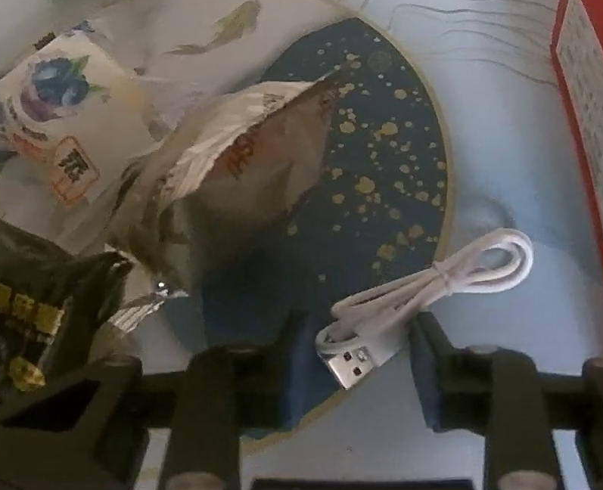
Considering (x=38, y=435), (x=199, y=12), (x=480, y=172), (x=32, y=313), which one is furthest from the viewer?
(x=199, y=12)

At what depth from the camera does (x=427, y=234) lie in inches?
7.47

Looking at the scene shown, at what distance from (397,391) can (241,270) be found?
6.5 cm

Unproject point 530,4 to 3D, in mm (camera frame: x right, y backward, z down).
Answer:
(112, -245, -118)

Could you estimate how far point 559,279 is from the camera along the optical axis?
0.175m

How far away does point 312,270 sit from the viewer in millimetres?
188

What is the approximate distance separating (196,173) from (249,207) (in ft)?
0.072

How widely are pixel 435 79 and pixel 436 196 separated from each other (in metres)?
0.060

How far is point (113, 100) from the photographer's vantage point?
181 mm

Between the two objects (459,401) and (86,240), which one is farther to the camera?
(86,240)

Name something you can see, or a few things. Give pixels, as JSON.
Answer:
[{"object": "white cable", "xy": [429, 281]}]

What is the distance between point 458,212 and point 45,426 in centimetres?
15.4

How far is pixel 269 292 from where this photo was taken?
0.609 feet

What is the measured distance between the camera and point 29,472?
0.194ft

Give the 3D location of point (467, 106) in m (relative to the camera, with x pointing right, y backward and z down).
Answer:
(0.066, -0.216, -0.055)

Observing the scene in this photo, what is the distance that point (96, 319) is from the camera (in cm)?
16.1

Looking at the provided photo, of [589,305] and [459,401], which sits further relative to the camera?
[589,305]

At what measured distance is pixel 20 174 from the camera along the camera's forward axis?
0.224m
